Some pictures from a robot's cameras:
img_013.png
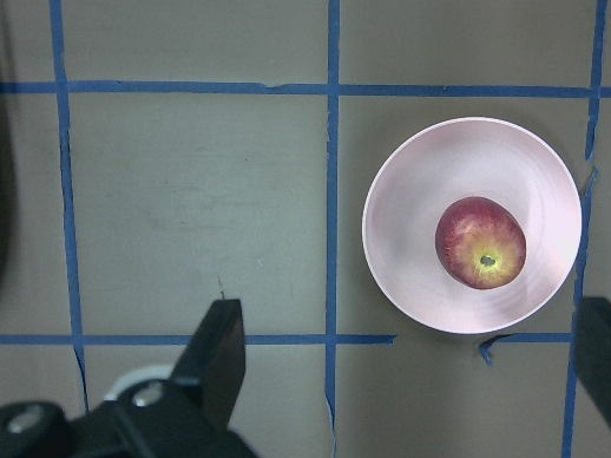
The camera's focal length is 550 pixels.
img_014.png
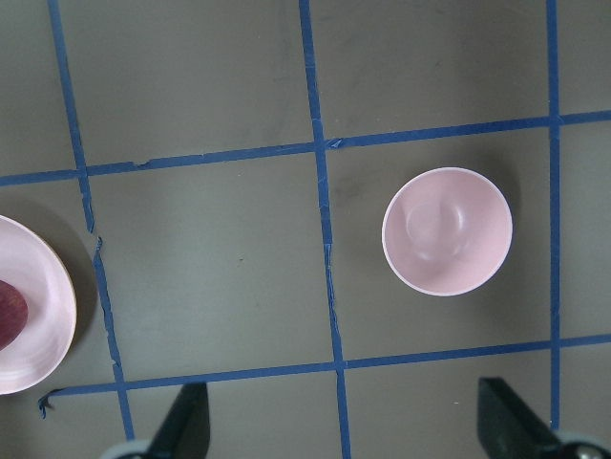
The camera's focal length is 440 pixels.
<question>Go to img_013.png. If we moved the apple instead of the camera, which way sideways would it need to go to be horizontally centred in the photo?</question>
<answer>left</answer>
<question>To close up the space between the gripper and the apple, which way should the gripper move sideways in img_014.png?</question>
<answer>left</answer>
